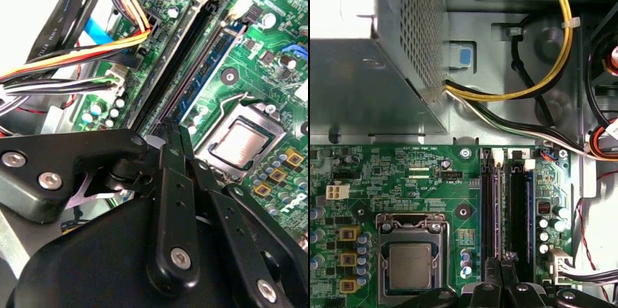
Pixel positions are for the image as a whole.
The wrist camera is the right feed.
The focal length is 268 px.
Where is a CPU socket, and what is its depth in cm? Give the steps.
Location: (410, 262)
Edge pixels: (378, 259), (444, 258)
Apparent size = sqrt((444 - 378)^2 + (259 - 258)^2) = 66 px
Actual size: about 4.7 cm
Depth = focal length * actual size / apparent size = 268 * 4.7 / 66 = 19.1 cm
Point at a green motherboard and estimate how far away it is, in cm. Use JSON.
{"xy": [403, 178], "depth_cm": 19.7}
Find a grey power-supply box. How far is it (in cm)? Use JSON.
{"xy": [336, 87], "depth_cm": 9.1}
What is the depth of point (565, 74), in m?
0.212
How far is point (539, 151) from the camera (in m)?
0.197
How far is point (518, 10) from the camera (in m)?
0.211
